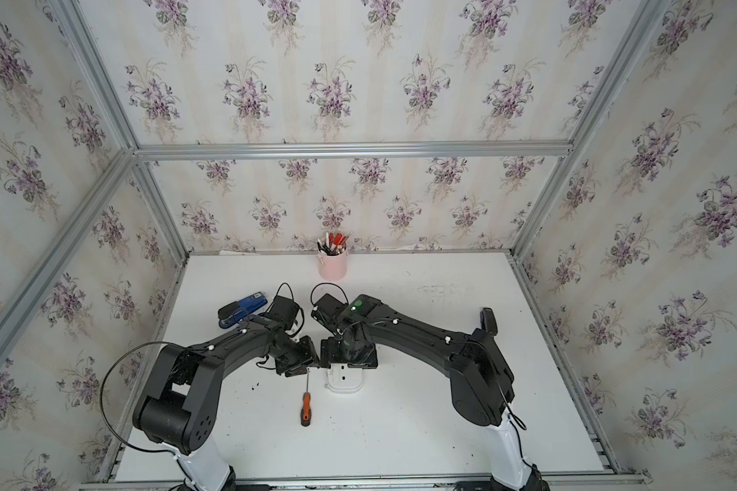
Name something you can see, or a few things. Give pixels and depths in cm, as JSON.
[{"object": "orange handled screwdriver", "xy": [306, 413], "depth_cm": 85.3}, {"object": "blue black stapler", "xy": [230, 311], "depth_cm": 101.8}, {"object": "pink pen cup", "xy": [334, 268], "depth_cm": 114.8}, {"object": "red and black pens", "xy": [334, 245], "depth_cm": 111.1}]
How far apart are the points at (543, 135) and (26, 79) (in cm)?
118.0
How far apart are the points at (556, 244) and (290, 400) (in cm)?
90.7
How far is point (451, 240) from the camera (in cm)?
125.0
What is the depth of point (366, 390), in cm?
91.2
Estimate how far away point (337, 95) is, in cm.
89.0
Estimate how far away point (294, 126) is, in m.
0.944
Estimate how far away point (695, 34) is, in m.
0.671
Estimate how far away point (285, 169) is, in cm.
104.0
